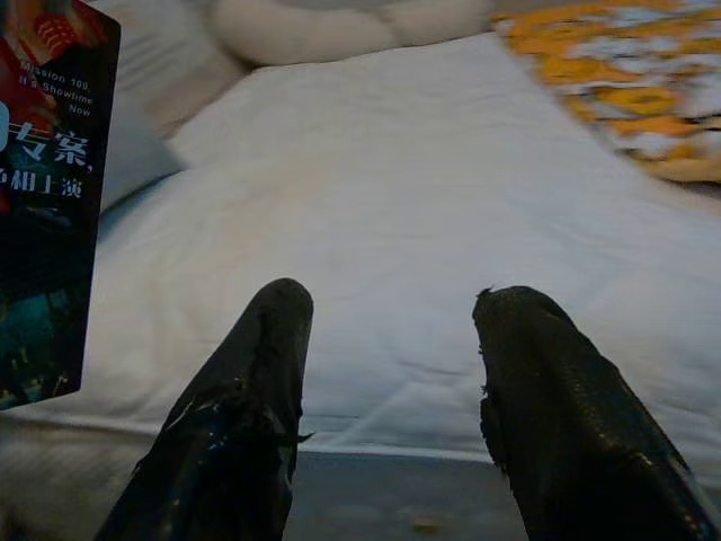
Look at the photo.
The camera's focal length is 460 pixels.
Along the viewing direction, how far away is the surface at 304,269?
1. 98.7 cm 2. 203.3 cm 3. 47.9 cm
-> 3
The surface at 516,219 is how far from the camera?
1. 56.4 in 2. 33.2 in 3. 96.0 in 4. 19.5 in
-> 4
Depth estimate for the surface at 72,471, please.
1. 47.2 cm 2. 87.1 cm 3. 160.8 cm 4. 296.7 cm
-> 1
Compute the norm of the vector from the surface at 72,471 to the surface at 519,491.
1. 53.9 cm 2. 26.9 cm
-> 1
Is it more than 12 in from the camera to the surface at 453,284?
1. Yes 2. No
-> 1
